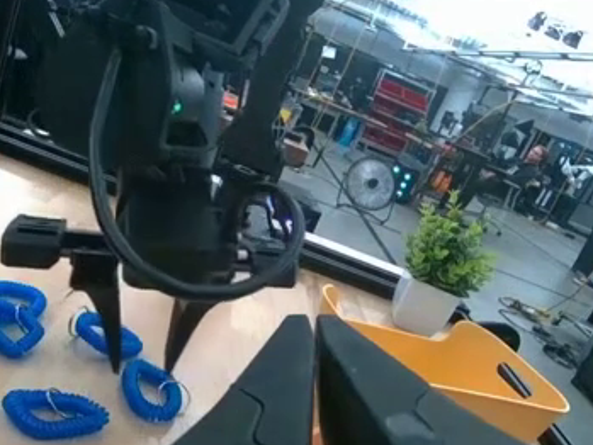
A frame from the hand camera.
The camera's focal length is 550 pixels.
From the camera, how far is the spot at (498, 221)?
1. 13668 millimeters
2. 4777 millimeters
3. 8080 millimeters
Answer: 2
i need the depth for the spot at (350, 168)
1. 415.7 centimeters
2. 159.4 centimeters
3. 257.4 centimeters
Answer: 1
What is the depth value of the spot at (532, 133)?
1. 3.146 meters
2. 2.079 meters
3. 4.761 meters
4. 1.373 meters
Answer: 3
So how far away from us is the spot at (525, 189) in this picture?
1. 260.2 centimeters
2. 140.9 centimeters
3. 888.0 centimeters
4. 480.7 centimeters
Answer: 4
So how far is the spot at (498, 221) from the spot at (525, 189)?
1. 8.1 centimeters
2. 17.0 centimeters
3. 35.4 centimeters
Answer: 3
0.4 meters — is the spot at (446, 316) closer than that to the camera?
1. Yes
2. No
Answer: 2
